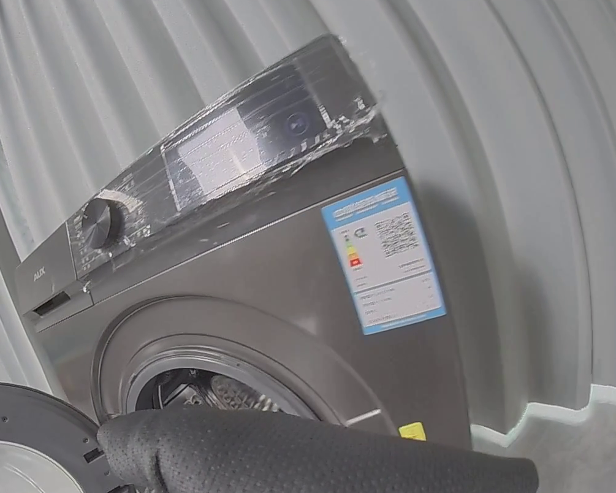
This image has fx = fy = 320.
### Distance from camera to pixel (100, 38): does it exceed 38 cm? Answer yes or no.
Yes.

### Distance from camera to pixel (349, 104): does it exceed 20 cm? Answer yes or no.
Yes.

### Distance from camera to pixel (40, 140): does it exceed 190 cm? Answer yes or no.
No.

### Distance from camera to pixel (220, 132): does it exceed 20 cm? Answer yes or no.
Yes.

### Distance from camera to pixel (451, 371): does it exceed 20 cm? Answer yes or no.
Yes.

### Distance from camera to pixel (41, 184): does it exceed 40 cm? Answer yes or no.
Yes.

